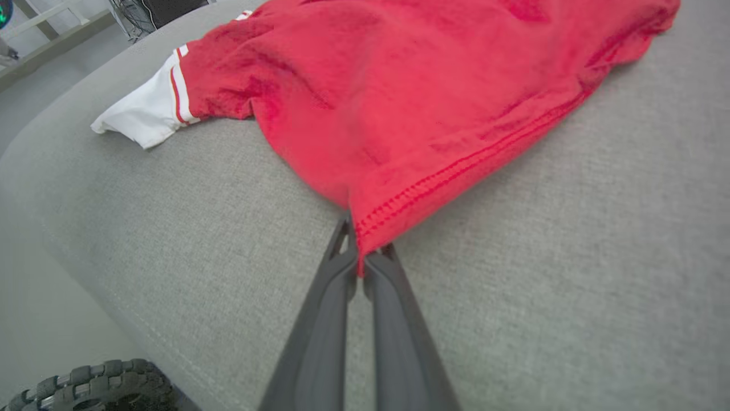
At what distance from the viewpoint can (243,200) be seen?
178 millimetres

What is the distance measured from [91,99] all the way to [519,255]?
0.481m

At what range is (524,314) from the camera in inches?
4.30

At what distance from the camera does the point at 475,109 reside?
0.155m

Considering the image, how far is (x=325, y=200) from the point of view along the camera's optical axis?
16.1 centimetres

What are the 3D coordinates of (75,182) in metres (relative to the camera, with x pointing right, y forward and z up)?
(-0.256, 0.240, 0.017)

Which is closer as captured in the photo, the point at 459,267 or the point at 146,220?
the point at 459,267

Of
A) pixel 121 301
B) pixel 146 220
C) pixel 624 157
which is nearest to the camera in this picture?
pixel 624 157

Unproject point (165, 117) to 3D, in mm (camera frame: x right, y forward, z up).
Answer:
(-169, 237, 73)

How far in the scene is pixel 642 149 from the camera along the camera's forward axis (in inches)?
5.34

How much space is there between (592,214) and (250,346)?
6.65 inches

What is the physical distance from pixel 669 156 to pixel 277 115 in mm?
233

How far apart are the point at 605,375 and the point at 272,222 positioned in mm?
164

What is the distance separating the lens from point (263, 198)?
0.174 m

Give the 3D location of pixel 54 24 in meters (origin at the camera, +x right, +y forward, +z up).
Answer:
(-2.263, 1.906, 1.310)

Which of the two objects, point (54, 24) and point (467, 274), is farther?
point (54, 24)

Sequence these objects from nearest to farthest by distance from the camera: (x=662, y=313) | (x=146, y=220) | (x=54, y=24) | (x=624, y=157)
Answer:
(x=662, y=313) → (x=624, y=157) → (x=146, y=220) → (x=54, y=24)

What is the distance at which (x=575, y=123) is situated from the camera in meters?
0.153

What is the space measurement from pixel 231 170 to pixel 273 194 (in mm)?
45

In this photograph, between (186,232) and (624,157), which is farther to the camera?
(186,232)

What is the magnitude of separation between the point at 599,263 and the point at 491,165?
0.060 meters

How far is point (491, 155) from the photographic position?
0.423 feet

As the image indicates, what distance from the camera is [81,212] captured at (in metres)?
0.214
